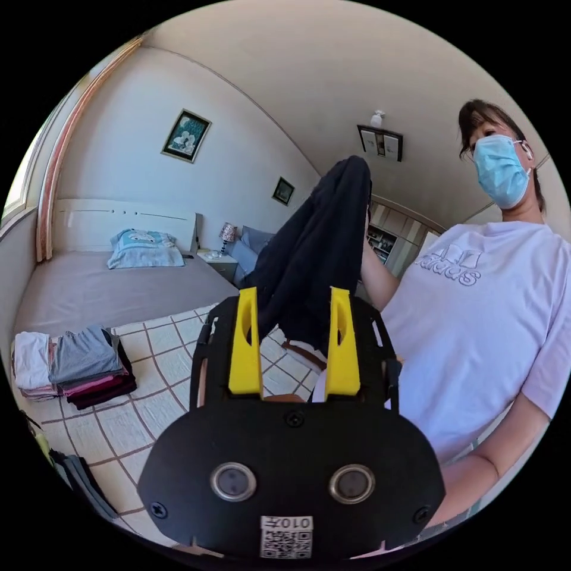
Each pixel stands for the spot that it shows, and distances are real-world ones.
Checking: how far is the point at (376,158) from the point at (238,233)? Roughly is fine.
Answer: 9 feet
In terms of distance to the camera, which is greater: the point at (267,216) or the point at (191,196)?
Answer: The point at (267,216)
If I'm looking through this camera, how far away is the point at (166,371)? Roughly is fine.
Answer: 2 feet
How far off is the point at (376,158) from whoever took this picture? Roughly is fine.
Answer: 7 feet
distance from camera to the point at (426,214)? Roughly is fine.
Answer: 10 feet
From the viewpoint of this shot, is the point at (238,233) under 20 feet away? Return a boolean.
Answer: True
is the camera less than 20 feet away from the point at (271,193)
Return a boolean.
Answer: True
